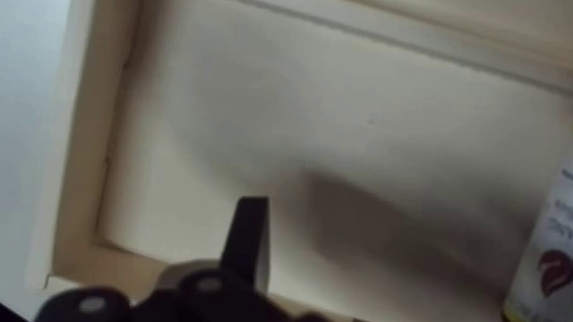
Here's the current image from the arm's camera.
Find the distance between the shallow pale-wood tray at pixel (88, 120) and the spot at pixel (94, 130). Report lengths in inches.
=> 0.2 in
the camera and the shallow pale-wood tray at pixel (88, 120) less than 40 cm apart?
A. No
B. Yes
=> B. Yes
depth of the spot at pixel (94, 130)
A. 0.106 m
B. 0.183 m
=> B. 0.183 m
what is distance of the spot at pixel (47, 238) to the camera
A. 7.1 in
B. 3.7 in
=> A. 7.1 in
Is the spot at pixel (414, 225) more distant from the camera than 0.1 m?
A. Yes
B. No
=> A. Yes
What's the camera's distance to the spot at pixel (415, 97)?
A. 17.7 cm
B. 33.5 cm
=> A. 17.7 cm
